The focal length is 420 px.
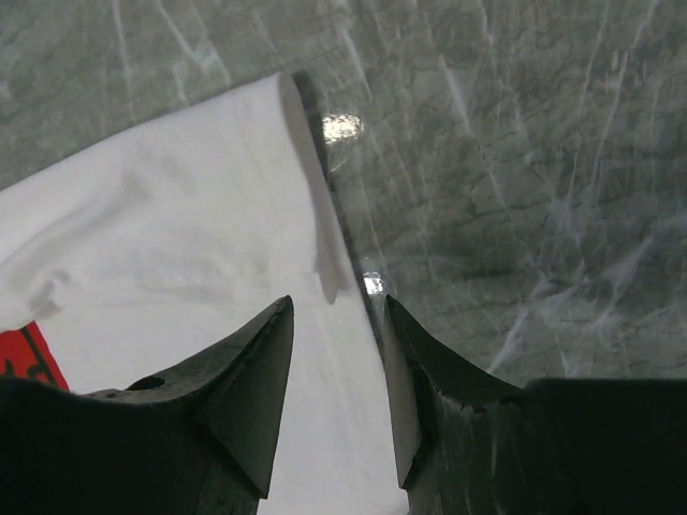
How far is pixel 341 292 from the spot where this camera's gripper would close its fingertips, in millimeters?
31

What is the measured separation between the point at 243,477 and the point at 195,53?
155 millimetres

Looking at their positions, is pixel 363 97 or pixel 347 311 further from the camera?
pixel 347 311

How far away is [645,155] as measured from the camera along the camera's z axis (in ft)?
0.43

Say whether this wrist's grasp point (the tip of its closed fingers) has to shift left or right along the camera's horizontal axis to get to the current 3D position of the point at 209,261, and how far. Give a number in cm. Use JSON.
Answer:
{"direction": "left", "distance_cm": 6.1}

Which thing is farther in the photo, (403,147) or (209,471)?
(403,147)

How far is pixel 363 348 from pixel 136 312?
0.13m

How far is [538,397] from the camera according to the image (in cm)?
3.4

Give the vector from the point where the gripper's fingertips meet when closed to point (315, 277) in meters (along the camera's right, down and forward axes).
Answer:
(-0.010, -0.009, 0.030)

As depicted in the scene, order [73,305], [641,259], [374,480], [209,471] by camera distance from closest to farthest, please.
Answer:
[209,471]
[641,259]
[374,480]
[73,305]

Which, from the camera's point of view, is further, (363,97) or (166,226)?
(166,226)

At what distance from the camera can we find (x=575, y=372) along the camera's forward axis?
0.16 meters

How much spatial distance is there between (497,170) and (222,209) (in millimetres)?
113

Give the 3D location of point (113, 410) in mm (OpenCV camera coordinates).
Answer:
(-25, 16, 43)

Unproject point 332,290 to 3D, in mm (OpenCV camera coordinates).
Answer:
(-8, 15, 181)

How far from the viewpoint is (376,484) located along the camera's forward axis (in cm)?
21.0

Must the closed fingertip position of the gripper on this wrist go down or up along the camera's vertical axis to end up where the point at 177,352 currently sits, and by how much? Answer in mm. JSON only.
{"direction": "down", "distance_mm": 34}

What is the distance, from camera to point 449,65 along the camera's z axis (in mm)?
139

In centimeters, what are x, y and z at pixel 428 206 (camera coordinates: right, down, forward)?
(2.9, -1.8, 15.7)

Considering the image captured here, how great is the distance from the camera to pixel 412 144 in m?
0.15

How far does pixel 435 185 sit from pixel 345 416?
11.9 centimetres

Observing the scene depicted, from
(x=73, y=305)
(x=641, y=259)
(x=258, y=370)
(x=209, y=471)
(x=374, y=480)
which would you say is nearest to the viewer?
(x=209, y=471)

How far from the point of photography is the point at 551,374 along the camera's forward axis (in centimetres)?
16.4

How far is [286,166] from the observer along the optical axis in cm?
15.9

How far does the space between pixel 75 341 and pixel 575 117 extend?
284mm

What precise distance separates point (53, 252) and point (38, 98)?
7.7 centimetres

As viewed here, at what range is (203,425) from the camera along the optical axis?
0.06 meters
